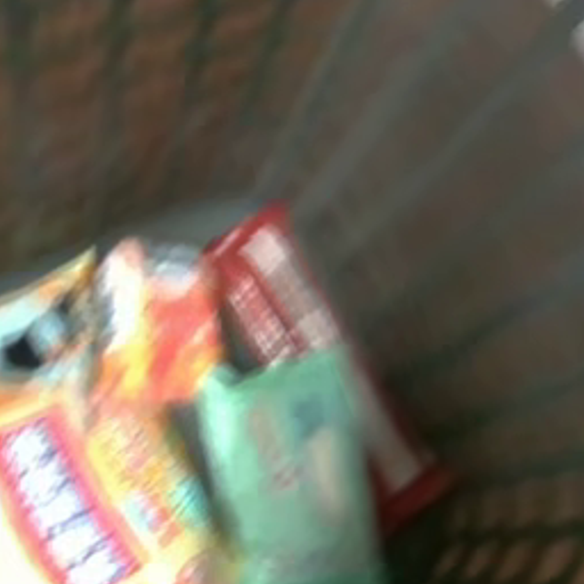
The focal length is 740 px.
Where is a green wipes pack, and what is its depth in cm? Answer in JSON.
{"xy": [279, 416], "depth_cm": 35.5}
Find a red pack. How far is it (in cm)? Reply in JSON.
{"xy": [272, 299], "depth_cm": 38.9}
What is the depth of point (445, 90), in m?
0.28
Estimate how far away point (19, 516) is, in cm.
31.7
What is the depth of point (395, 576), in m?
0.37
